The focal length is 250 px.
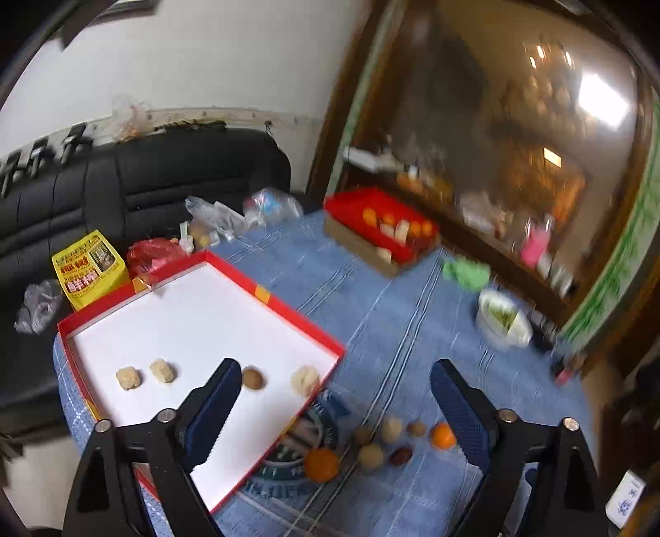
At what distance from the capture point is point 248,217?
1.017 metres

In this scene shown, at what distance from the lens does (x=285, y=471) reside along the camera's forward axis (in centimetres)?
19.9

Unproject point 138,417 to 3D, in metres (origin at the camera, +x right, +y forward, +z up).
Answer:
(-0.188, 0.171, -0.121)

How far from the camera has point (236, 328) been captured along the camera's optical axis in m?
0.306

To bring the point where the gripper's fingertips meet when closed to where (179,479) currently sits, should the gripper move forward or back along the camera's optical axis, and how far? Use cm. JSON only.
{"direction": "back", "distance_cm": 8.9}

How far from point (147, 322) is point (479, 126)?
1.291 metres

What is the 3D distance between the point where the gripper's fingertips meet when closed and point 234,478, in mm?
164

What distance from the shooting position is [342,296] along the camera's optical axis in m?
0.427

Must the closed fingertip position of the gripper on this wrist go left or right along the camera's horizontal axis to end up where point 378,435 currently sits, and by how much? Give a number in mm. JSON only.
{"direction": "right", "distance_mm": 53}

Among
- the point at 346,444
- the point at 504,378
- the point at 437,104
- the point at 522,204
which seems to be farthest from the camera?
the point at 437,104

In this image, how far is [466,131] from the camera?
0.860 meters

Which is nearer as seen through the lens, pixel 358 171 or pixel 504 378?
pixel 504 378

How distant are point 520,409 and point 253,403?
1.417 feet

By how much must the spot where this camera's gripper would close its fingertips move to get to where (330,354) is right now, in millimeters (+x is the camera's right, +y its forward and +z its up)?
(-2, 190, -44)

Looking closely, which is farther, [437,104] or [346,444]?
[437,104]

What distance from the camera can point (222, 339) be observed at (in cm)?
28.5

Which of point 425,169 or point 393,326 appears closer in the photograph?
point 393,326

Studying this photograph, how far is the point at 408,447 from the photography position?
0.234m

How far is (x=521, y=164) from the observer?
726mm

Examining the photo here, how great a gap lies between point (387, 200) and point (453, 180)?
0.573 m

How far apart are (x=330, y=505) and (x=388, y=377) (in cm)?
18.6

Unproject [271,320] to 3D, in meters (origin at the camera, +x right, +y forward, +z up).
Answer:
(-0.083, 0.337, -0.037)

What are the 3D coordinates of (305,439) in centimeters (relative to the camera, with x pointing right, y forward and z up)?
(-2.8, 23.1, -15.1)

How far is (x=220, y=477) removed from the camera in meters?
0.167

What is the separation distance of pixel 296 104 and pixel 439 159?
0.939 m

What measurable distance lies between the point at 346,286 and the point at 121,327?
0.364 meters

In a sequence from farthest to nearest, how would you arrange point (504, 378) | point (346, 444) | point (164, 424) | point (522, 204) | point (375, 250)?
point (522, 204) > point (375, 250) > point (504, 378) > point (346, 444) > point (164, 424)
